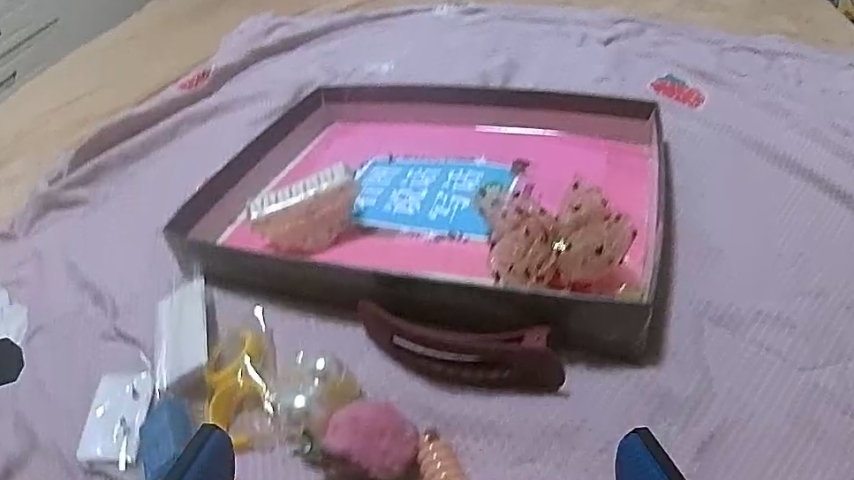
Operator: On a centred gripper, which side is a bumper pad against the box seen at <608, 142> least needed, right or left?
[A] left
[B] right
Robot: [A]
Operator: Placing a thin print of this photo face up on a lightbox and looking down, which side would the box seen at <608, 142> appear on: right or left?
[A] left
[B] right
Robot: [B]
